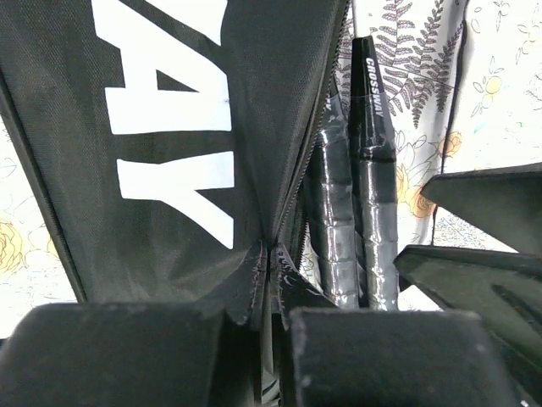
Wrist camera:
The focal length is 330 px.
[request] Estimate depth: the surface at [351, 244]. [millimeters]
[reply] 176 millimeters.
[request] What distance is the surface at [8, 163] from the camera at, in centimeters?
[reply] 13.9 centimeters.
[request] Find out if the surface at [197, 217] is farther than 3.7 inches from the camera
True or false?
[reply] True.
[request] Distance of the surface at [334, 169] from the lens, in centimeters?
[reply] 15.9 centimeters.
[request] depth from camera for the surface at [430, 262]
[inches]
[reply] 4.8 inches.
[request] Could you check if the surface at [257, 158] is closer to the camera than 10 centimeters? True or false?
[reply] False.
